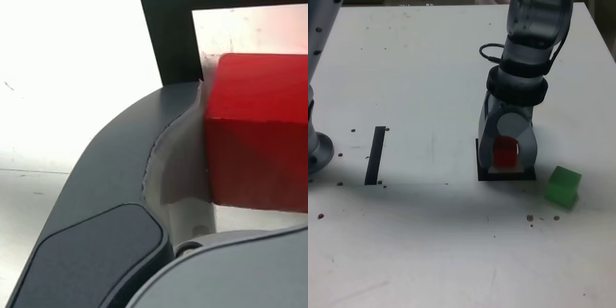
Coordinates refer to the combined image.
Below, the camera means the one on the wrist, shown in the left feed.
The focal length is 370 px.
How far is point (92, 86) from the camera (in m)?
0.16
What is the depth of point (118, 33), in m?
0.14
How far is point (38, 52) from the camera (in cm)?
15.6
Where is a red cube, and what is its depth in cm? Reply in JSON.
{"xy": [274, 129], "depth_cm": 10.8}
